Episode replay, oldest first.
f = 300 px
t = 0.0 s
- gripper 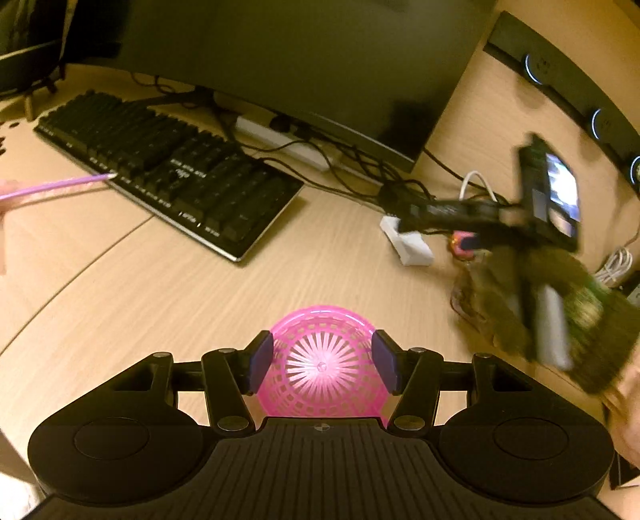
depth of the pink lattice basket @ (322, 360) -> 13.8 cm
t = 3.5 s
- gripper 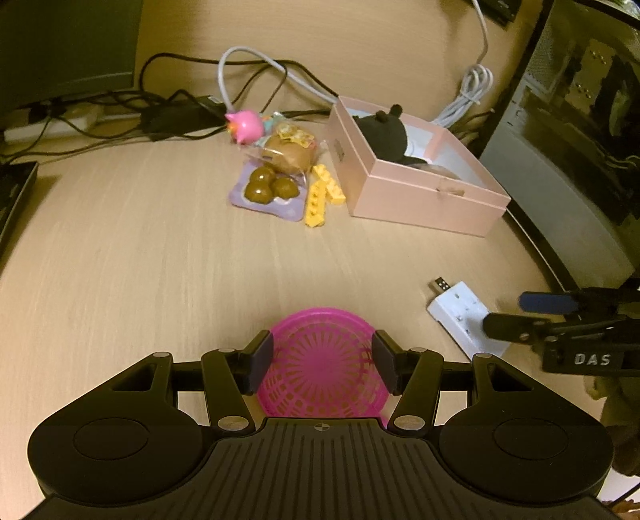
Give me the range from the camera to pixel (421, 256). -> 30.9 cm
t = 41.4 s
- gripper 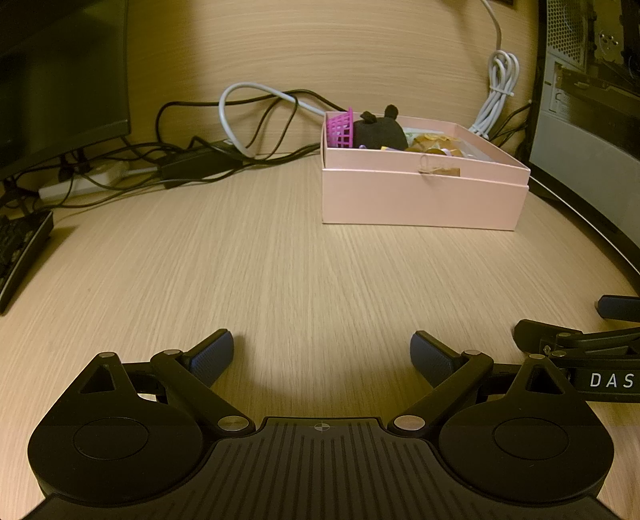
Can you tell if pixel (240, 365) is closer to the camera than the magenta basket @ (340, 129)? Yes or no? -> Yes
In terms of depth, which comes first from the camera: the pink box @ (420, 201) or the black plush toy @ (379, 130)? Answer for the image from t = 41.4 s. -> The pink box
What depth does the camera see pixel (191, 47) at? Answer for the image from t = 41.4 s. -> 31.5 cm
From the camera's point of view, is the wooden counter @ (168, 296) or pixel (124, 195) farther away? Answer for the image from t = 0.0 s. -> Pixel (124, 195)
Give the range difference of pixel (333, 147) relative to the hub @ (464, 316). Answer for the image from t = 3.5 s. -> 14.9 cm
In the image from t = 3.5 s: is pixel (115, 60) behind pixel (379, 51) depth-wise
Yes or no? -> No
